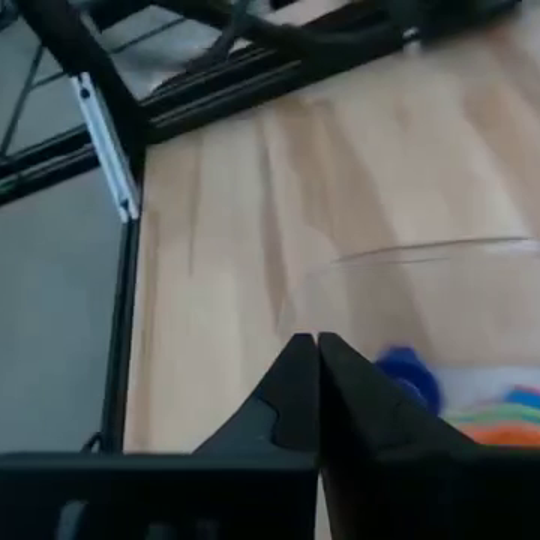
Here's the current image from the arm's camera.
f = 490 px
How much left-right adjustment before the fingers are lined up with the blue cup at <408, 374>, in inches? Format: JSON Positive means right.
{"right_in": 3.0}
Vertically, in the gripper's view, how far is the blue cup at <408, 374> from the jaws' center line, in inches? Format: JSON Use signs: + is down.
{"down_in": 4.1}
What advance is still needed to bring the fingertips level with the blue cup at <408, 374>, in inches? Format: JSON
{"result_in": 6.2}
